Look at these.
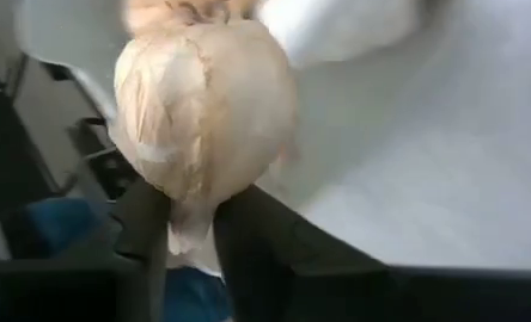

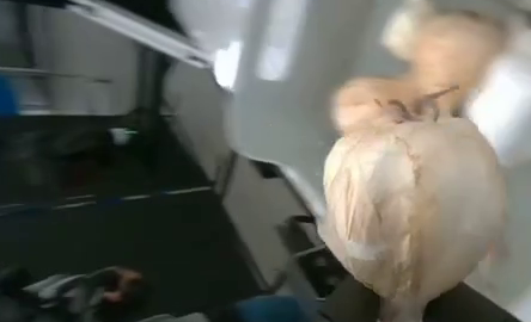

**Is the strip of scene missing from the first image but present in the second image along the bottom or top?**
top

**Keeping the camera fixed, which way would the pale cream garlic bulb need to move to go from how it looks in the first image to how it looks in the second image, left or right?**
right

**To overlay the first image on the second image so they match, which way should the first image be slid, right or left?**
right

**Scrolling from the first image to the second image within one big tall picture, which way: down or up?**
up

